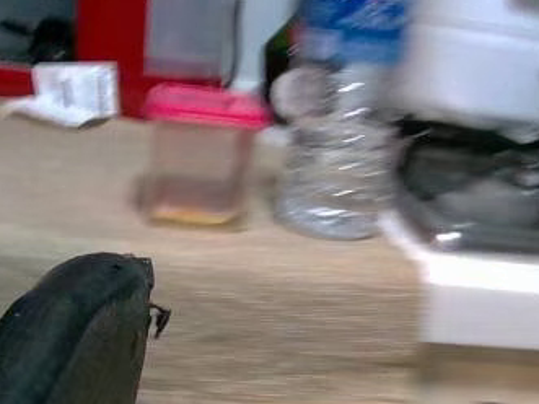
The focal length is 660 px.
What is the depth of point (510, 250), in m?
0.383
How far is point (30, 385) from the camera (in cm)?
6.2
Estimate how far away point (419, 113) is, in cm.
66.3
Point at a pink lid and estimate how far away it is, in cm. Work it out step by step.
Location: (192, 105)
Edges: (146, 99), (266, 112)
Apparent size = sqrt((266 - 146)^2 + (112 - 99)^2) = 121 px
Real size: about 6.4 cm
Distance = focal length * real size / apparent size = 660 * 6.4 / 121 = 34.9 cm
